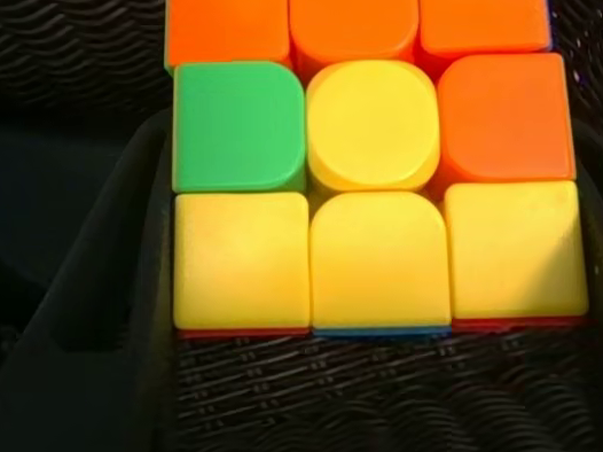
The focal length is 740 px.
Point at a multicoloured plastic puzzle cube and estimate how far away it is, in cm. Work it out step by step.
Position in the image: (374, 154)
Opposite edges: (173, 151), (569, 127)
Size in the image = √((569 − 173)² + (151 − 127)²) = 397 px
Real size ≈ 5.8 cm
Distance = focal length × real size / size in the image = 740 × 5.8 / 397 = 10.8 cm
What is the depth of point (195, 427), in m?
0.257
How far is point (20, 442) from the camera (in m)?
0.073
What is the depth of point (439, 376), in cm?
25.6
